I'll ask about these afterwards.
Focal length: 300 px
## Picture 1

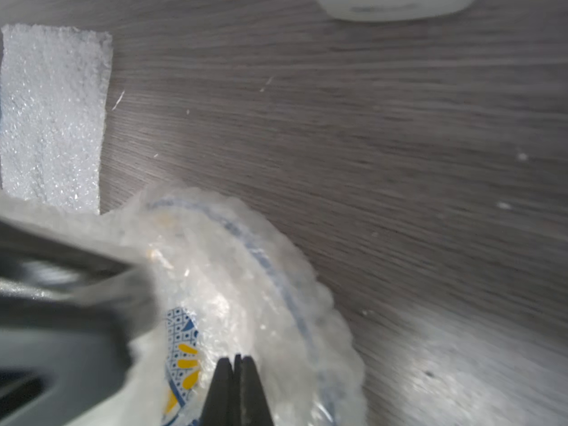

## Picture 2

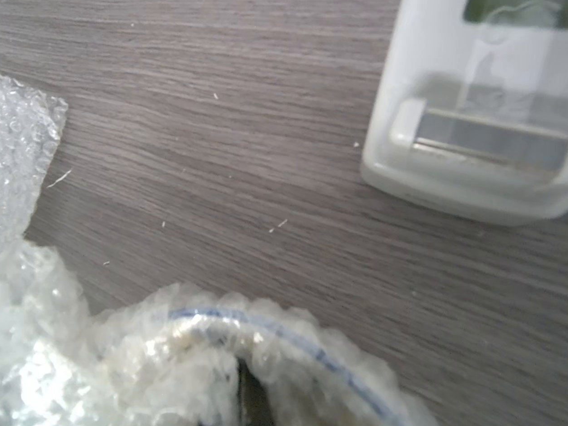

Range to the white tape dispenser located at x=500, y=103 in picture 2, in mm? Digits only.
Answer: 81
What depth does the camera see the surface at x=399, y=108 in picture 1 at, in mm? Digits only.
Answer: 114
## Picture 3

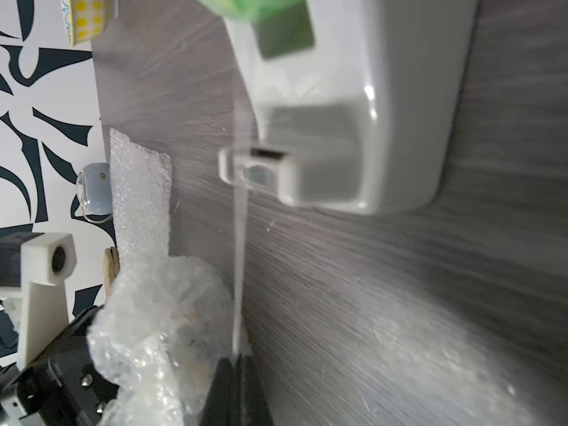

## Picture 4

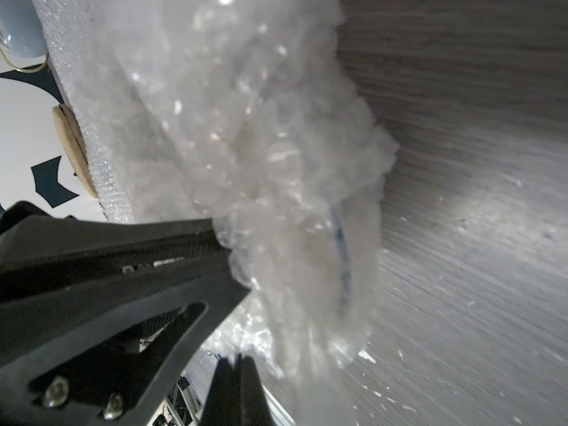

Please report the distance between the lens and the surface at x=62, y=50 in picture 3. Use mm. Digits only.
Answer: 541
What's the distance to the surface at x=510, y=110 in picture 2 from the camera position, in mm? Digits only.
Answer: 80
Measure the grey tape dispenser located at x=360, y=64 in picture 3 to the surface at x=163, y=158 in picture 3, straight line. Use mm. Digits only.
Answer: 239
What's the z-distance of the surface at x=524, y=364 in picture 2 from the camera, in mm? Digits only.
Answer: 104
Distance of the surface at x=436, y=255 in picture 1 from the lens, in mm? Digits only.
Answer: 115
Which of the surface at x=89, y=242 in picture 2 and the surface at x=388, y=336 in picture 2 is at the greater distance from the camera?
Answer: surface at x=89, y=242 in picture 2
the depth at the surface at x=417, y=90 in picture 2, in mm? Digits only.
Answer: 87
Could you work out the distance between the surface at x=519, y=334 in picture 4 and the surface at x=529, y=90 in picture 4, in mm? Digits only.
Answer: 79
